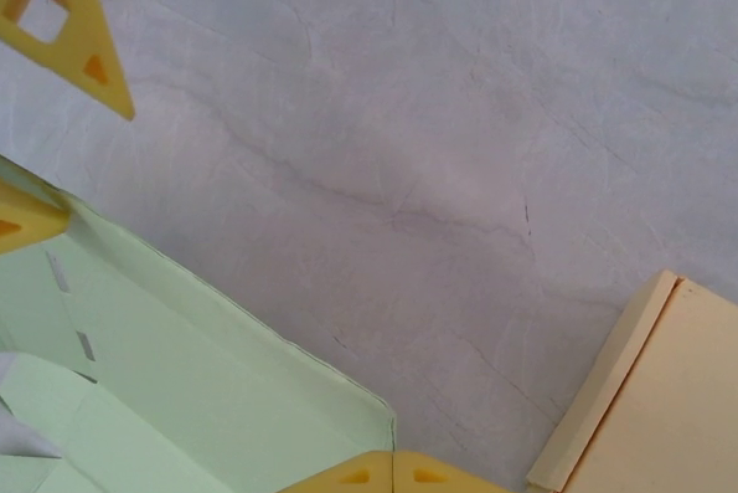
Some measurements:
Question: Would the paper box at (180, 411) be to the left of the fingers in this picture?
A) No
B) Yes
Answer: B)

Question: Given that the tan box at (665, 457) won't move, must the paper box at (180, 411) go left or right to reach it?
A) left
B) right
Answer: B)

